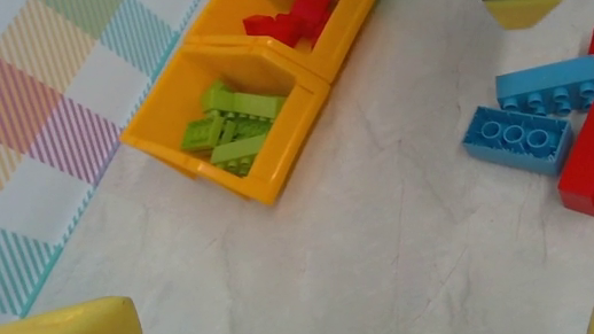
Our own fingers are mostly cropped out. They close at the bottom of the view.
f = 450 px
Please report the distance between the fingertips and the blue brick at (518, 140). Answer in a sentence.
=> The fingertips are 22.8 cm from the blue brick at (518, 140).
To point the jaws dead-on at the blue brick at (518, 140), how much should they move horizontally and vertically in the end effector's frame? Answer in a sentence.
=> The alignment correction needed for the blue brick at (518, 140) in the tool frame is 10.3 cm right and 5.0 cm down.
